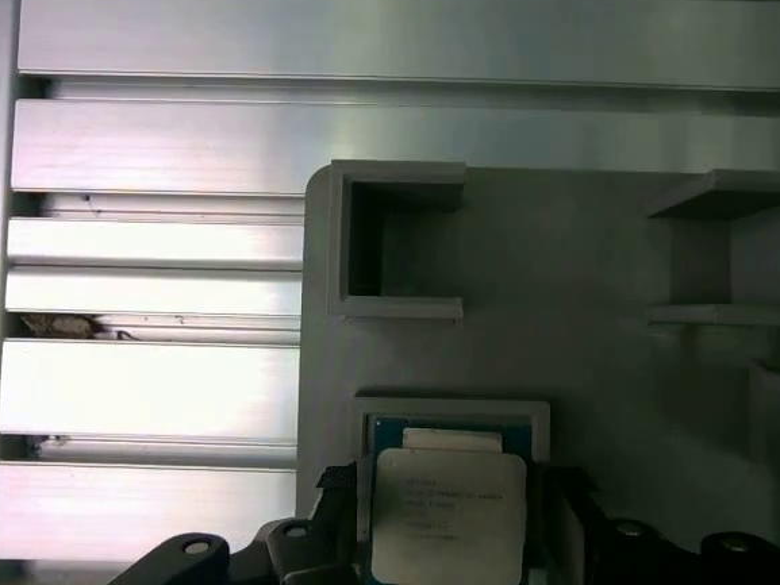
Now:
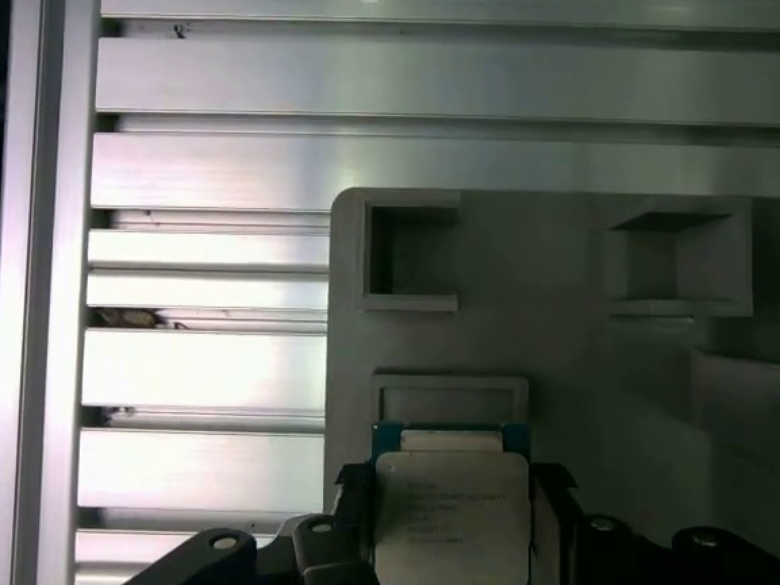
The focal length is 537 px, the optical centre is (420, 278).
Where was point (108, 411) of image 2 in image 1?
[36, 440]
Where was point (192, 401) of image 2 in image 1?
[137, 428]
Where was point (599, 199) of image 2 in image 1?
[636, 180]
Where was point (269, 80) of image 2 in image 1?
[232, 36]
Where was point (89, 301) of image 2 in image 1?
[10, 306]
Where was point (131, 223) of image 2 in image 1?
[66, 211]
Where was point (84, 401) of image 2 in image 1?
[2, 428]
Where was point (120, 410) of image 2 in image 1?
[50, 438]
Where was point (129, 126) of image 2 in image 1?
[63, 93]
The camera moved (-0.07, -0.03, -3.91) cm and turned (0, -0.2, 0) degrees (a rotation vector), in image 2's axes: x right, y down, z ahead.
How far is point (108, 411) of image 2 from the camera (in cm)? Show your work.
Same point in image 1: (36, 440)
Lens distortion: small
With the camera's turn undone = (36, 440) rotated by (0, 0.2, 0) degrees = (39, 440)
Disparity in x = 39 - 108 = -69 px
Pixels from centre = 39 - 420 = -381 px
Depth = (focal length * move right - pixels from centre * move ahead) / disparity = (537 * (-0.07) - (-381) * (-3.91)) / (-69) = (-37.59 - 1489.71) / (-69) = -1527.3 / (-69) = 22.1 cm
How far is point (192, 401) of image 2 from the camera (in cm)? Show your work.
Same point in image 1: (137, 428)
Lens distortion: small
With the camera's turn undone = (137, 428) rotated by (0, 0.2, 0) degrees = (139, 428)
Disparity in x = 139 - 192 = -53 px
Pixels from centre = 139 - 420 = -281 px
Depth = (focal length * move right - pixels from centre * move ahead) / disparity = (537 * (-0.07) - (-281) * (-3.91)) / (-53) = (-37.59 - 1098.71) / (-53) = -1136.3 / (-53) = 21.4 cm
